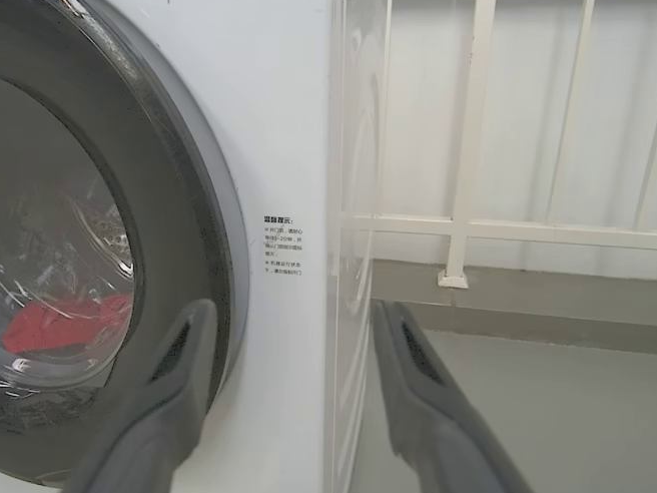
**Question:** Depth check: is the surface at (225, 76) in front of the surface at (561, 26) from the camera's point of view?
A: No
B: Yes
**Answer:** B

**Question:** is the surface at (442, 61) further away than 70 centimeters from cam
A: No
B: Yes
**Answer:** B

**Question:** Camera-to-surface at (290, 416) range?
A: 140.3 centimeters
B: 40.4 centimeters
C: 21.7 centimeters
D: 75.3 centimeters
**Answer:** B

**Question:** Of the surface at (257, 119) and the surface at (322, 453), which sits deeper in the scene?
A: the surface at (257, 119)
B: the surface at (322, 453)
**Answer:** B

